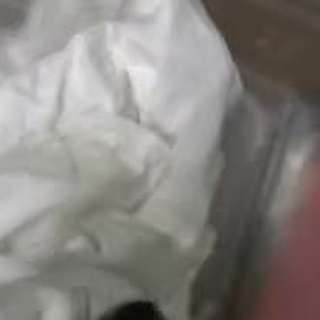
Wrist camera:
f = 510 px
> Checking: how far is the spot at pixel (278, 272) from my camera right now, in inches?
11.1 in.
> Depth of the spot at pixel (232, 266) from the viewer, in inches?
11.5 in.
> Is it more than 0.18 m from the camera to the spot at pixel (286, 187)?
Yes.
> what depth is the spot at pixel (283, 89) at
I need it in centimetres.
29.8 cm.
